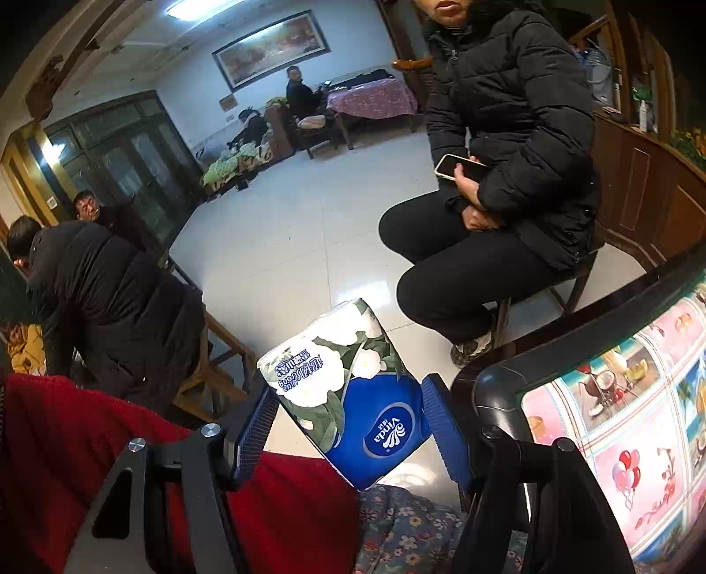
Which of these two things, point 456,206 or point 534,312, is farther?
point 534,312

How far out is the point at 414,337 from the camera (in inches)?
43.62

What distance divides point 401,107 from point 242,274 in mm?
2735

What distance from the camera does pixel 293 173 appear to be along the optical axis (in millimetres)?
3007

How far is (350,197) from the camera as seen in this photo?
6.883 ft

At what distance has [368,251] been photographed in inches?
62.16

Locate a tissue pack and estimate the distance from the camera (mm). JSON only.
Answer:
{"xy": [353, 393], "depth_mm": 110}

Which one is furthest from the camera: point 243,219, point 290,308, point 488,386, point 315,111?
point 315,111

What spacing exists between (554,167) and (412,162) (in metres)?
2.201

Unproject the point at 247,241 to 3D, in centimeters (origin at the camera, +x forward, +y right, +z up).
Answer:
(223.8, -88.9, 56.4)

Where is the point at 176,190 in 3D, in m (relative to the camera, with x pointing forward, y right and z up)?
(3.402, -2.729, 1.814)

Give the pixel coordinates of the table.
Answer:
(627, 424)

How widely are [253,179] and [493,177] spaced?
12.789 feet

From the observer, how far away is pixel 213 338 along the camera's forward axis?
1481 mm

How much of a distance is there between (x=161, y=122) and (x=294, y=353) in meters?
5.230

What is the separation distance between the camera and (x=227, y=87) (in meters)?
3.017

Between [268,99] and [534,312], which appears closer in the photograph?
[534,312]

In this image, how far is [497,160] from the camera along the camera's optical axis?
465mm

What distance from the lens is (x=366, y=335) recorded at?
11.7cm
